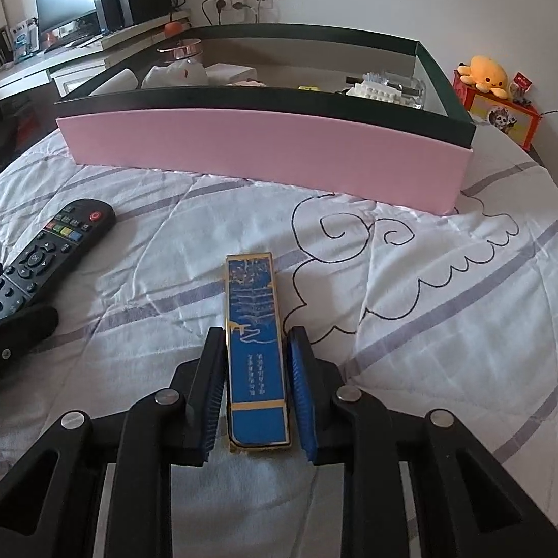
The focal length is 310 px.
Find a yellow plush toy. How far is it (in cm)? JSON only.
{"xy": [482, 72], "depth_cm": 66.9}
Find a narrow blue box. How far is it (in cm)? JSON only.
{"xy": [256, 391], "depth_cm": 9.2}
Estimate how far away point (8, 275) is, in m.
0.134
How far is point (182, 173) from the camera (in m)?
0.195
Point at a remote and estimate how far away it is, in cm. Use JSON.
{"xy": [81, 224], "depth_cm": 15.6}
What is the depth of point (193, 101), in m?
0.154
